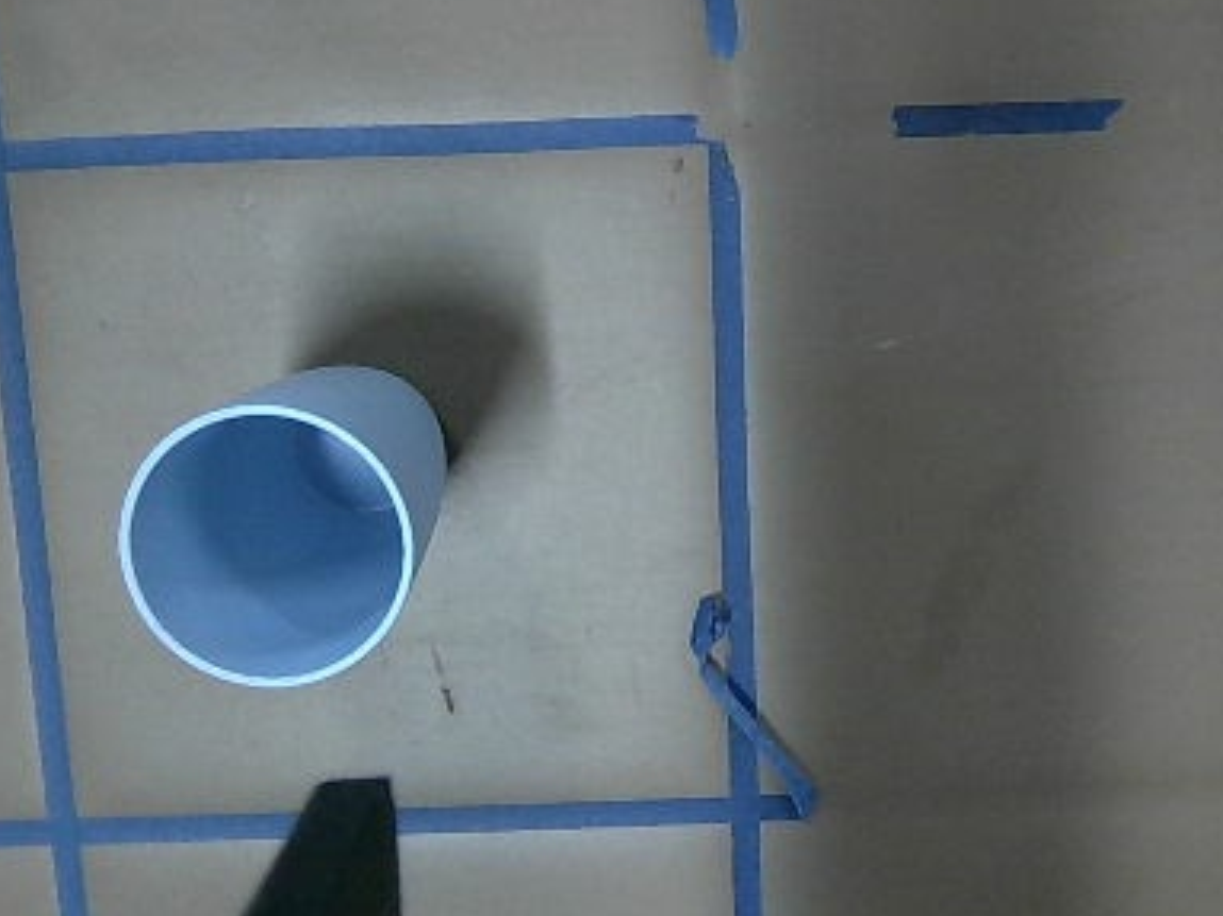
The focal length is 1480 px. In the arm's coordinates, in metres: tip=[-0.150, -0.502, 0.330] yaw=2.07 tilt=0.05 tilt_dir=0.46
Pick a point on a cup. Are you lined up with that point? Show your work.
Cup: pixel (276, 525)
Where the gripper would land: (782, 282)
Gap right in the image ≈ -0.162 m
Gap up in the image ≈ -0.072 m
Image right, in the arm's axes = (cos(yaw), sin(yaw)) = (cos(2.07), sin(2.07)) = (-0.479, 0.878)
Image up, in the arm's axes = (-sin(yaw), cos(yaw)) = (-0.878, -0.479)
Move = gap right · image right + gap up · image up = -0.162 · (-0.479, 0.878) + (-0.072) · (-0.878, -0.479) = (0.141, -0.108) m
Target = tip + move = (-0.150, -0.502) + (0.141, -0.108) = (-0.009, -0.610) m
Length of the move = √(0.141² + (-0.108)²) = 0.178 m
Lined up (within 0.02 m)? 0.178 ≥ 0.02, so no
